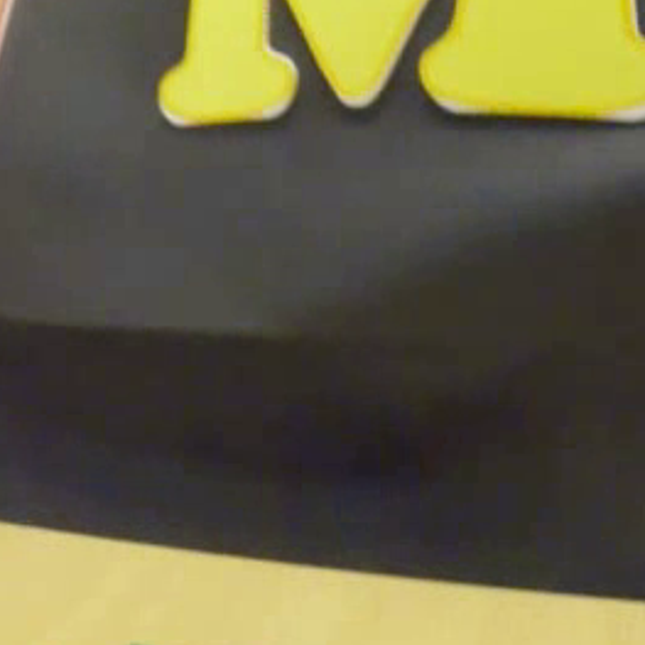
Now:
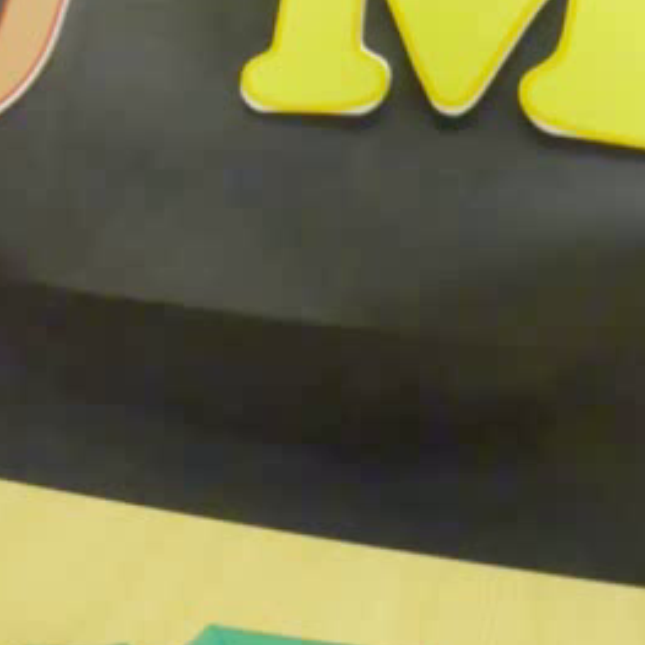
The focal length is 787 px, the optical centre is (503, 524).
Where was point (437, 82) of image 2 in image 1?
[341, 74]
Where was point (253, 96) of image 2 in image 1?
[172, 110]
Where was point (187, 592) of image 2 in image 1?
[124, 617]
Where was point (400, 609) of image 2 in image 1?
[340, 627]
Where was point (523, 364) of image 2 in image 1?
[457, 359]
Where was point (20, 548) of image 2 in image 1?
out of view
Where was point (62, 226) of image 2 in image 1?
[6, 257]
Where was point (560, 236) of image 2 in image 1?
[479, 219]
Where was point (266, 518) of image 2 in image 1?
[221, 546]
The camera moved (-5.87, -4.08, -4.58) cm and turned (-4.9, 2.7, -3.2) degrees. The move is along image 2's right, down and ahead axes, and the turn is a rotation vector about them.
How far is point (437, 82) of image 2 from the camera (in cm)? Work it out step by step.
Match in image 1: (341, 74)
Lens distortion: too large to triangulate
Estimated depth ≈ 42.3 cm
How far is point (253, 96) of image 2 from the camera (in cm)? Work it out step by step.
Match in image 1: (172, 110)
Lens distortion: too large to triangulate
Estimated depth ≈ 44.5 cm
